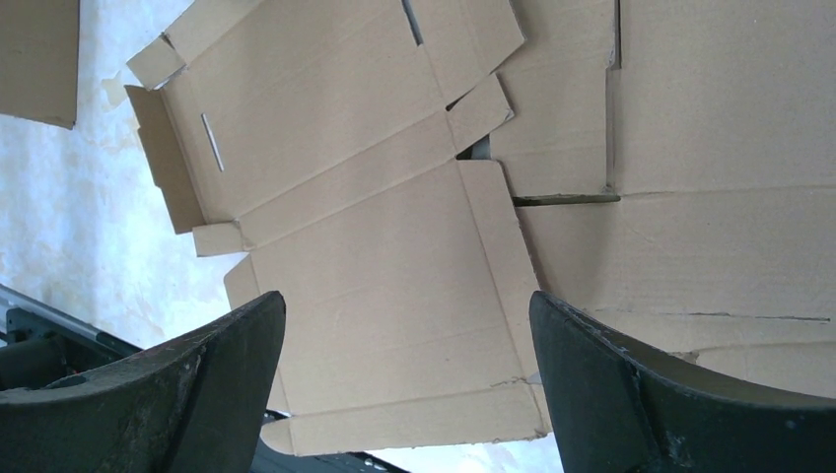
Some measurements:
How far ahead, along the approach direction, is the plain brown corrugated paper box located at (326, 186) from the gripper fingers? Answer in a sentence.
The fingertips would draw level with the plain brown corrugated paper box located at (326, 186) after a forward move of 5.8 inches.
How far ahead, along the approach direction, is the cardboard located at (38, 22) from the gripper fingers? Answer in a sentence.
The fingertips would draw level with the cardboard located at (38, 22) after a forward move of 11.9 inches.
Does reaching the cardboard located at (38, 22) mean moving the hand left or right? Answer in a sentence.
The lateral correction needed for the cardboard located at (38, 22) is to the left.
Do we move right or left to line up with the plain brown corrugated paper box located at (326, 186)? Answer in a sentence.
Relative to the end effector, the plain brown corrugated paper box located at (326, 186) falls on the left.
